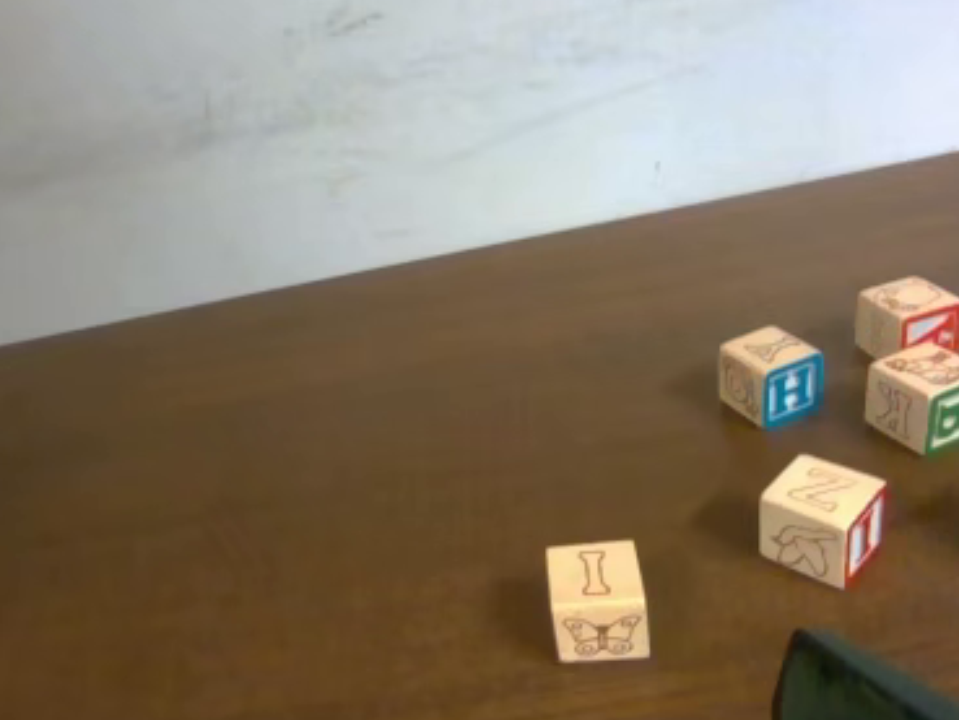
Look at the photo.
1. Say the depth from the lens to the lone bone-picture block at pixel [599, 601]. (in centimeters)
27.3 cm
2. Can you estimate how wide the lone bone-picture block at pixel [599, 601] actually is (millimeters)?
31 mm
